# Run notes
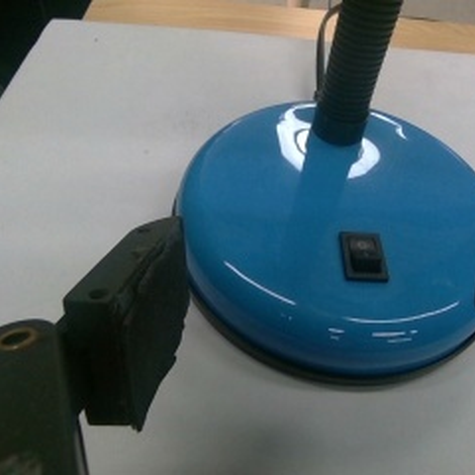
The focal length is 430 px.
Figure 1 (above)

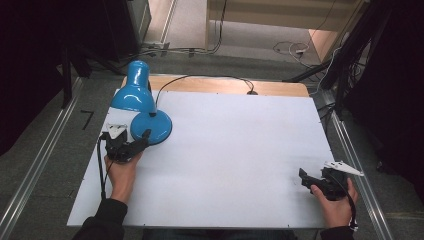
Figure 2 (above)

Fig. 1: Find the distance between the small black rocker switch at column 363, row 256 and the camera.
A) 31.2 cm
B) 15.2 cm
B
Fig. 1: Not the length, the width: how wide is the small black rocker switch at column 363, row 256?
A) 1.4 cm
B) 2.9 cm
A
